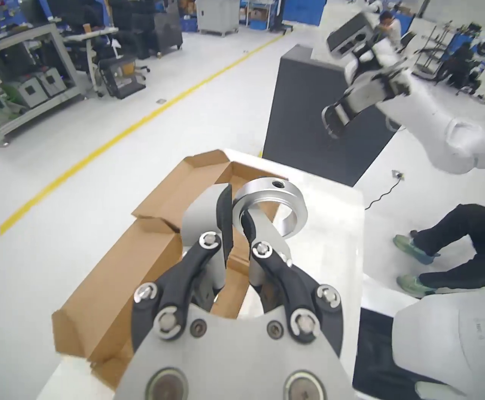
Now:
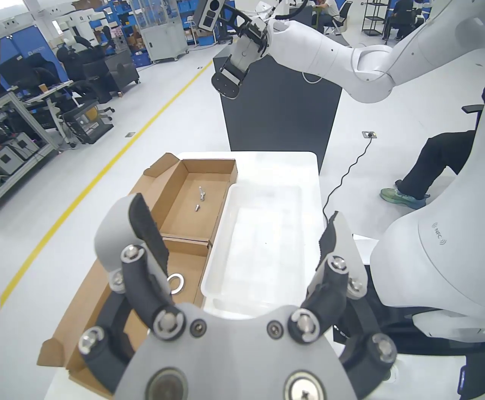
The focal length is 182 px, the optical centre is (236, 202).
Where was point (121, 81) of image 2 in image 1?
[163, 42]
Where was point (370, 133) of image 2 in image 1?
[400, 174]
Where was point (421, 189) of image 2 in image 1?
[435, 248]
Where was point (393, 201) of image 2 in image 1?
[403, 249]
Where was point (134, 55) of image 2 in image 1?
[182, 18]
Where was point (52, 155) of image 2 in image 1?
[76, 99]
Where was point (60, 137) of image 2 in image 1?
[89, 83]
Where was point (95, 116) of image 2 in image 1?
[130, 72]
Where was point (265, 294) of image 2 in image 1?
hidden
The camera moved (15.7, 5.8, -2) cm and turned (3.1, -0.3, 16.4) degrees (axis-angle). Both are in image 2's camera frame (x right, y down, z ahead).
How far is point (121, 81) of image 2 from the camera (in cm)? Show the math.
Match in image 1: (163, 42)
Lens distortion: too large to triangulate
Depth by eye ≈ 376.7 cm
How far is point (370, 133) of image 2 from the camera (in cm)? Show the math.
Match in image 1: (400, 174)
Lens distortion: too large to triangulate
Depth by eye ≈ 185.2 cm
